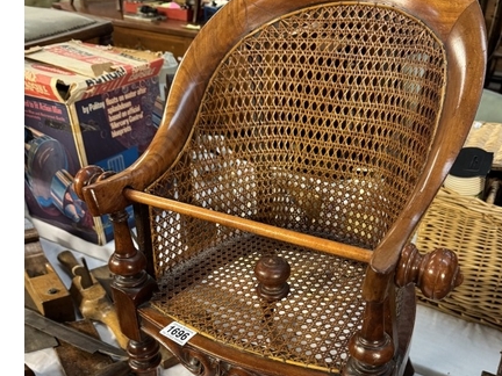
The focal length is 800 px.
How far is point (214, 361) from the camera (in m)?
0.87
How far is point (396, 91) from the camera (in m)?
0.93
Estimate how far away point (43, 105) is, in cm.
117.8
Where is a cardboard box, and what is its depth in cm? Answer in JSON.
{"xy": [83, 124], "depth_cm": 118.2}
